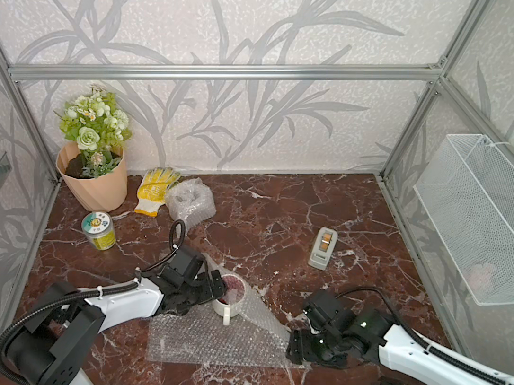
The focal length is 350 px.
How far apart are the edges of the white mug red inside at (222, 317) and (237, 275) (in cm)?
11.0
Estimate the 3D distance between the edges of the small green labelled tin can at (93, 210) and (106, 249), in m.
0.121
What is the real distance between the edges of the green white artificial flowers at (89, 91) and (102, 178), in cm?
24.0
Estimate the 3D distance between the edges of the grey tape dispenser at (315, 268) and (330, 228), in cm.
12.6
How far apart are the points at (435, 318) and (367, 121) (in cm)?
60.4
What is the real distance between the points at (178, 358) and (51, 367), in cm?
44.5
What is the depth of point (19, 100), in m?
1.004
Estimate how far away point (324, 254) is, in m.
0.988
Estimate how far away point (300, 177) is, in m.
1.227
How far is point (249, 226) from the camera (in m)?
1.092
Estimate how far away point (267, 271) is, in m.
0.985
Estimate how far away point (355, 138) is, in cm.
116.8
